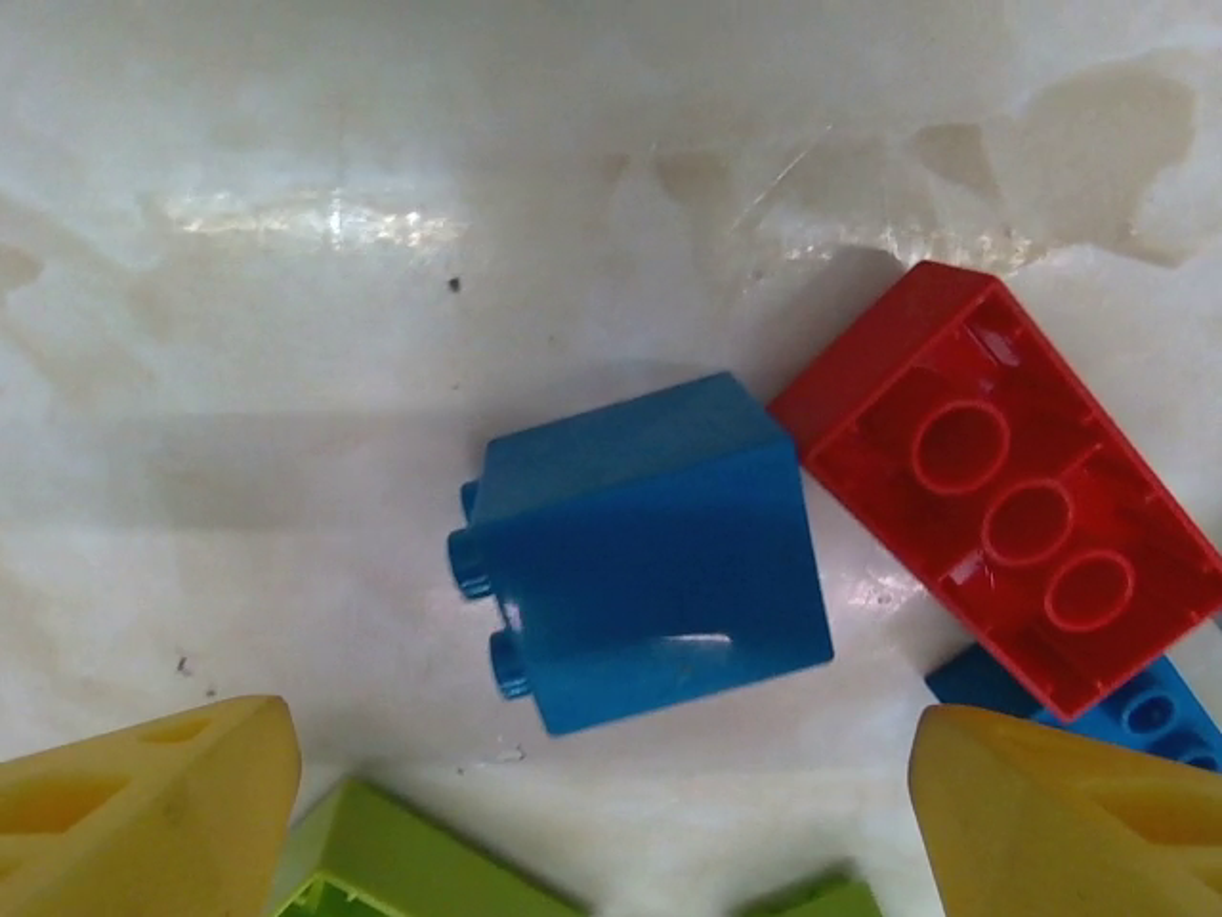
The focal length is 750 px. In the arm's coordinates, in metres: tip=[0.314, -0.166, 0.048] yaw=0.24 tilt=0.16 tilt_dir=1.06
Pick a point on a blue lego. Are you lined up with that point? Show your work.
Blue lego: at (640, 554)
Where the gripper would land: (602, 727)
Offset right in the image ≈ 0.005 m
Offset up in the image ≈ 0.025 m
Image right, in the arm's axes = (cos(yaw), sin(yaw)) = (cos(0.24), sin(0.24)) = (0.971, 0.238)
Image up, in the arm's axes = (-sin(yaw), cos(yaw)) = (-0.238, 0.971)
Move = offset right * image right + offset up * image up = 0.005 * (0.971, 0.238) + 0.025 * (-0.238, 0.971) = (-0.001, 0.025) m
Target = tip + move = (0.314, -0.166) + (-0.001, 0.025) = (0.313, -0.141) m
Distance to move = sqrt((-0.001)^2 + 0.025^2) = 0.025 m
Lined up (within 0.02 m)? 0.025 >= 0.02, so no
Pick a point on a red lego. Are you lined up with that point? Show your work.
Red lego: at (1003, 516)
Where the gripper would land: (602, 727)
Offset right in the image ≈ 0.059 m
Offset up in the image ≈ 0.022 m
Image right, in the arm's axes = (cos(yaw), sin(yaw)) = (cos(0.24), sin(0.24)) = (0.971, 0.238)
Image up, in the arm's axes = (-sin(yaw), cos(yaw)) = (-0.238, 0.971)
Move = offset right * image right + offset up * image up = 0.059 * (0.971, 0.238) + 0.022 * (-0.238, 0.971) = (0.052, 0.035) m
Target = tip + move = (0.314, -0.166) + (0.052, 0.035) = (0.366, -0.131) m
Distance to move = sqrt(0.052^2 + 0.035^2) = 0.063 m
Lined up (within 0.02 m)? 0.063 >= 0.02, so no
